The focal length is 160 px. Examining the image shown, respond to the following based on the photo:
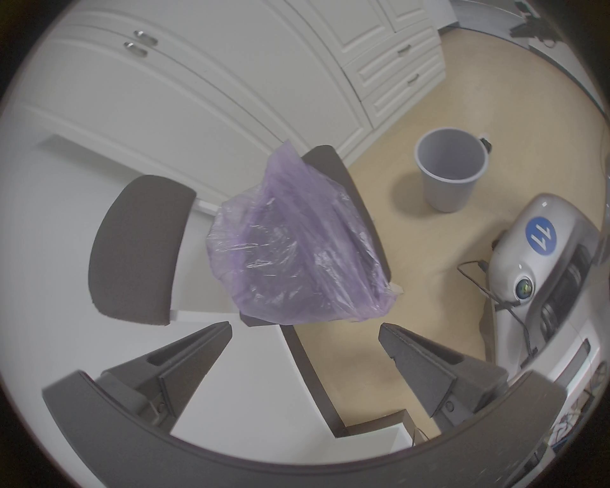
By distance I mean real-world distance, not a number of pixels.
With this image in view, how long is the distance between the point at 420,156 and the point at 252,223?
1.829ft

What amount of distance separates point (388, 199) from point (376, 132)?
1.362 ft

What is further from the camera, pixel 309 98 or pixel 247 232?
pixel 309 98

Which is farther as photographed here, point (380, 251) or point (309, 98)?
point (309, 98)

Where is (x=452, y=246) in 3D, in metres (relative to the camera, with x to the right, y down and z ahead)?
(0.532, 0.004, 0.471)

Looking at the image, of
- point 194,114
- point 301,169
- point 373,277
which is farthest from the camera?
point 194,114

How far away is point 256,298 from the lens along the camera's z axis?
0.24 meters

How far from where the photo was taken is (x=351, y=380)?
1.798ft

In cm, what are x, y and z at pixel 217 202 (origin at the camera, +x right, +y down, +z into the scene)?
(-39.4, -19.1, 67.7)

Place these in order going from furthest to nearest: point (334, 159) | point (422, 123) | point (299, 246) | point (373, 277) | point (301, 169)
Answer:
point (422, 123), point (334, 159), point (301, 169), point (299, 246), point (373, 277)

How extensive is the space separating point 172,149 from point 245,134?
275 mm

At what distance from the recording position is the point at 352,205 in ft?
0.85

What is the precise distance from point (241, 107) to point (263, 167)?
0.860 ft

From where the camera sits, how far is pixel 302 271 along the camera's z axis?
0.23m

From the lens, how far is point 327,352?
650mm

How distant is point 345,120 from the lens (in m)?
0.64

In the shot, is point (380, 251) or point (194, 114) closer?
point (380, 251)

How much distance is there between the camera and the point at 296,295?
226 millimetres

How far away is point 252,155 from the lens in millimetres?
602

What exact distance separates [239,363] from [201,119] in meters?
0.82

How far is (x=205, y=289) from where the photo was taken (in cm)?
60.2

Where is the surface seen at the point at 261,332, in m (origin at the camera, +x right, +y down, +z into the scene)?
(-0.181, 0.364, 0.621)

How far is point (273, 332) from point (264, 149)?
781mm
